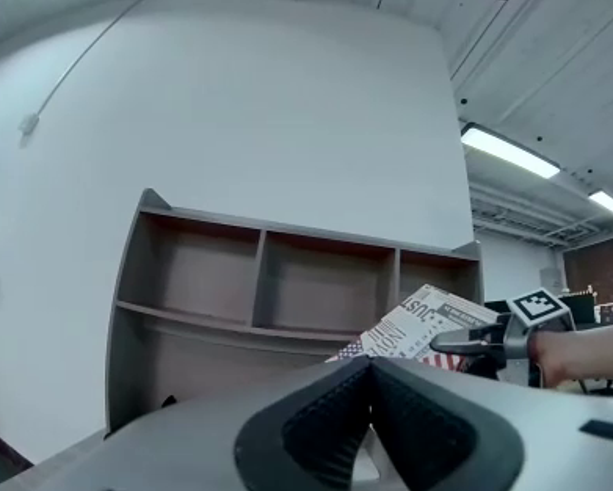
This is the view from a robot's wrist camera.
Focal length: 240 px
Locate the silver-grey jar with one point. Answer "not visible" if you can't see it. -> not visible
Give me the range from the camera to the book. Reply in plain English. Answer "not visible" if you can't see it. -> Measured from the camera, the book is 37.1 cm away.
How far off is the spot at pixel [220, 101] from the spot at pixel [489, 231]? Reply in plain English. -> The direct distance between the spot at pixel [489, 231] and the spot at pixel [220, 101] works out to 432.7 cm.
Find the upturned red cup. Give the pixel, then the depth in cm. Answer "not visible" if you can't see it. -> not visible
